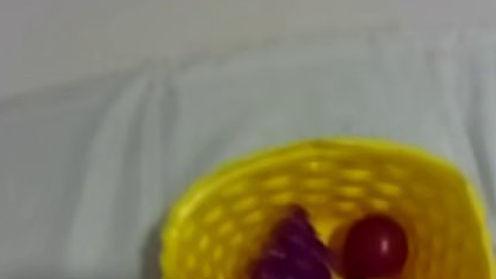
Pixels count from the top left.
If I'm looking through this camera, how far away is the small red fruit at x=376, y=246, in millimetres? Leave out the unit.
310

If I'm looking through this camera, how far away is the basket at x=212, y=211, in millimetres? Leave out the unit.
269

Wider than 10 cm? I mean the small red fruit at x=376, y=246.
No.

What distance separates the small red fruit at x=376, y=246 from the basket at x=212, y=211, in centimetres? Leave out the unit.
11.9

